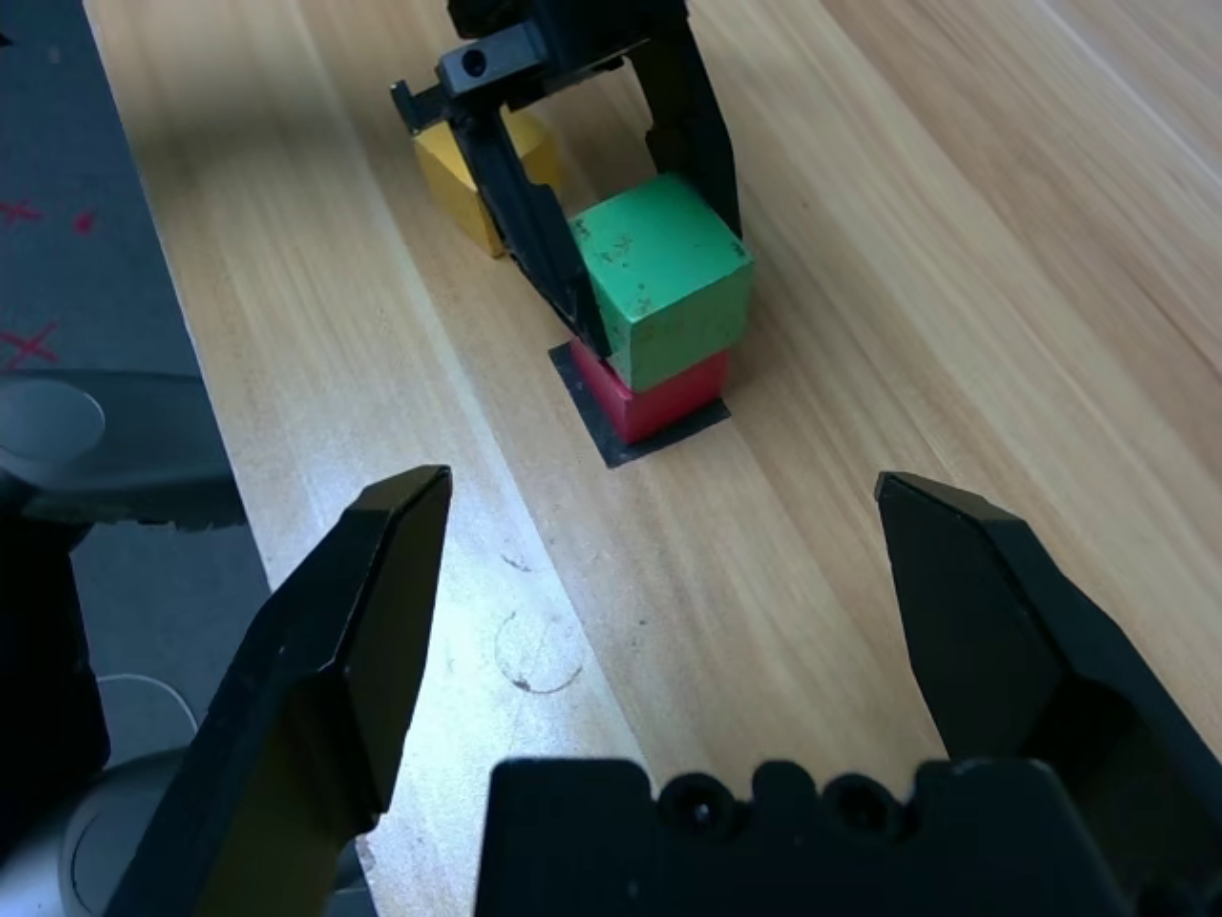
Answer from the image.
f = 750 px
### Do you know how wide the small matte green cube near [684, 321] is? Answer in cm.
4.3 centimetres

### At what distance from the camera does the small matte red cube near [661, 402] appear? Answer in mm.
248 millimetres

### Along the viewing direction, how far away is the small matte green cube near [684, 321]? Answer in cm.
20.9 centimetres

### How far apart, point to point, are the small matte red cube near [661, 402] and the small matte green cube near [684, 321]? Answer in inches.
1.7 inches

